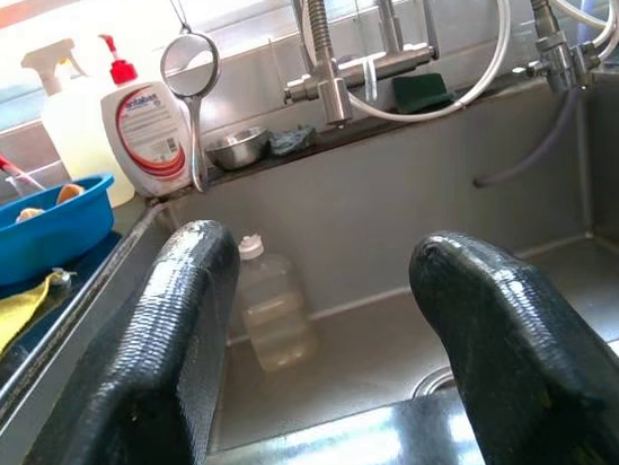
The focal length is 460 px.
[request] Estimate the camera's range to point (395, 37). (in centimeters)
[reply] Around 51.9cm.
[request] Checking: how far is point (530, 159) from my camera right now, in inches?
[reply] The camera is 22.1in from point (530, 159).
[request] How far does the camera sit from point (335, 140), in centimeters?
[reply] Approximately 54.7cm.
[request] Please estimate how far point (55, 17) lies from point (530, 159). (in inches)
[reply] Estimated: 25.5in.
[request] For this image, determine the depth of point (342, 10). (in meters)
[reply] Somewhere near 0.540m.
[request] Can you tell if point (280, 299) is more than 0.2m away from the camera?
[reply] Yes.
